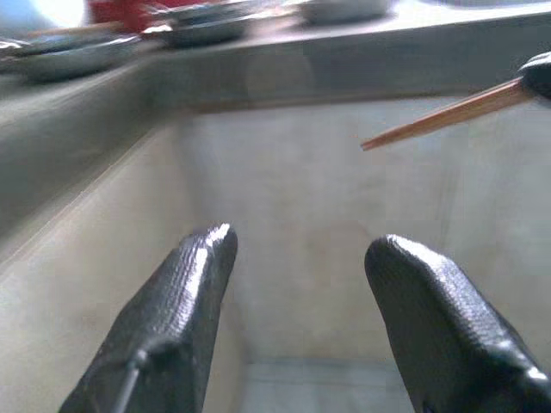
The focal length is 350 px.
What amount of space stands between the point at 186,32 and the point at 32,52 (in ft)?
0.66

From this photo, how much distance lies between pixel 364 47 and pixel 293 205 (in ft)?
0.91

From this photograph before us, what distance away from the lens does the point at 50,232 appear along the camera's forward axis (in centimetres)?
30.8

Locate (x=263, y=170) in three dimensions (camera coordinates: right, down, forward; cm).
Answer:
(-2.4, -5.7, 58.5)

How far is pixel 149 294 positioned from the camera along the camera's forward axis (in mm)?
66

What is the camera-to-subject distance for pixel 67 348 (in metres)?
0.32

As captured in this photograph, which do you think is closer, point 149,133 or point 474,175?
point 149,133

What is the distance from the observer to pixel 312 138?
0.54m

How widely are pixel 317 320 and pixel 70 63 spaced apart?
26.27 inches

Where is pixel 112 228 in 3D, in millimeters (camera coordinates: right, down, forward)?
(-182, 26, 387)

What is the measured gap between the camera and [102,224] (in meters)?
0.37

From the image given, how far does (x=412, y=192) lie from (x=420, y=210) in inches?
1.56

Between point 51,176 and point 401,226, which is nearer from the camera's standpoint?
point 51,176

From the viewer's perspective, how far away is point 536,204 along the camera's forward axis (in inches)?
21.38

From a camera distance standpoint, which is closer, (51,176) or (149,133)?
(51,176)

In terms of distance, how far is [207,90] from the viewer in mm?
503

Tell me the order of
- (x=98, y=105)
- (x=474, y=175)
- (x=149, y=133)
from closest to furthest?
(x=98, y=105) < (x=149, y=133) < (x=474, y=175)

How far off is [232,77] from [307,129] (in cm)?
13.4

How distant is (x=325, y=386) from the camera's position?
84.4 centimetres

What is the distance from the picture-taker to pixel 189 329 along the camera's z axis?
2.38 inches

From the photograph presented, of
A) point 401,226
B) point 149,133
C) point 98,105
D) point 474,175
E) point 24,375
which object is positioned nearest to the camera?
point 24,375

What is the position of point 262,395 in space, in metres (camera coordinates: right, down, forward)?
(-0.036, 0.462, 0.848)

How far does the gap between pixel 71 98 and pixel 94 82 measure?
45 mm
